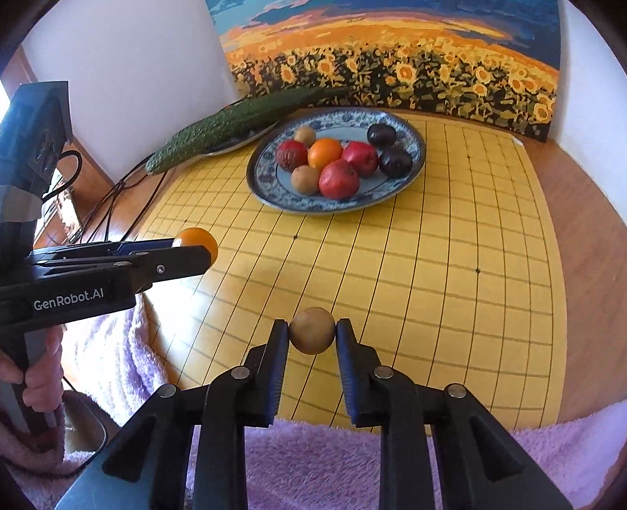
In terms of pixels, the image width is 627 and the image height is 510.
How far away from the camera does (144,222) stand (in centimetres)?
28.3

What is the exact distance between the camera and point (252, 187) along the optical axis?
0.212 m

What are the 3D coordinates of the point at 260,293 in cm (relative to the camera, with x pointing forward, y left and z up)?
(17.5, 3.9, -2.8)

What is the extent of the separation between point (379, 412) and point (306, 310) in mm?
66

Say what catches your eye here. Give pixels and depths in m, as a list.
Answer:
- small tan-brown round fruit (312,330): 0.111 m

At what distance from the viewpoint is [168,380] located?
0.151 metres

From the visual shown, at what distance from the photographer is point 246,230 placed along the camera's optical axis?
0.213m

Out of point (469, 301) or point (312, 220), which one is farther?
point (312, 220)

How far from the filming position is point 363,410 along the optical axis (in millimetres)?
62

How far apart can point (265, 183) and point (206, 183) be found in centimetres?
10.5

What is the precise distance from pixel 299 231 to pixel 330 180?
4.8 cm

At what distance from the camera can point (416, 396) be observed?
6.1cm

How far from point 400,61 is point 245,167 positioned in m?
0.244

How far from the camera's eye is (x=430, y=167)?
20.4 centimetres

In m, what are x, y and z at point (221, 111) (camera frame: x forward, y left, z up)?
(0.284, 0.129, 0.203)

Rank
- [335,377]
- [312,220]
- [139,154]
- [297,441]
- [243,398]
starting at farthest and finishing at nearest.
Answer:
[139,154], [312,220], [335,377], [297,441], [243,398]

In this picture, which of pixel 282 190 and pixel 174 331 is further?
pixel 282 190

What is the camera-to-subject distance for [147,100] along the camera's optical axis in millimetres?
321
